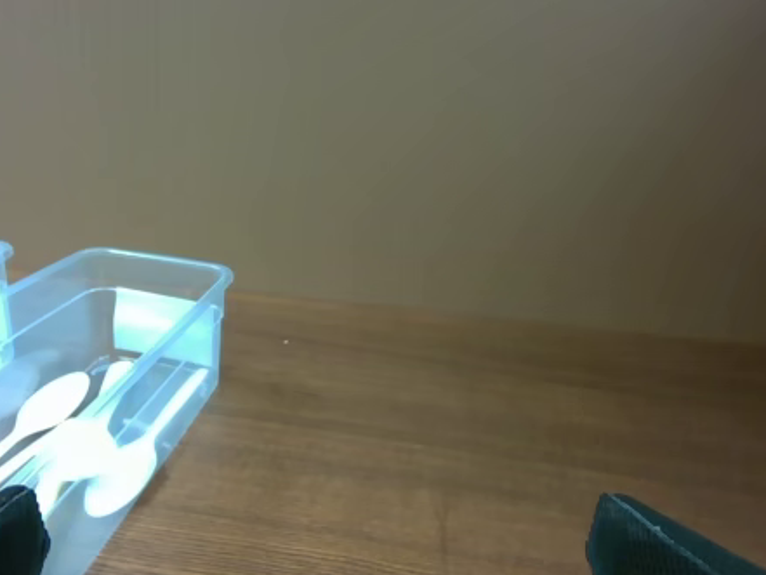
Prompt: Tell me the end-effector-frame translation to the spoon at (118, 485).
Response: Move 118 millimetres left, 161 millimetres down and 187 millimetres forward.

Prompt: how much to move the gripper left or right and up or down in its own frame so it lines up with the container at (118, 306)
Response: You'd move 167 millimetres left and 121 millimetres down.

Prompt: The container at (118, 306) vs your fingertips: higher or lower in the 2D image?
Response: In the 2D image, the container at (118, 306) appears higher than the fingertips.

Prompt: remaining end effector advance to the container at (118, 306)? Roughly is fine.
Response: I'd say 355 millimetres.

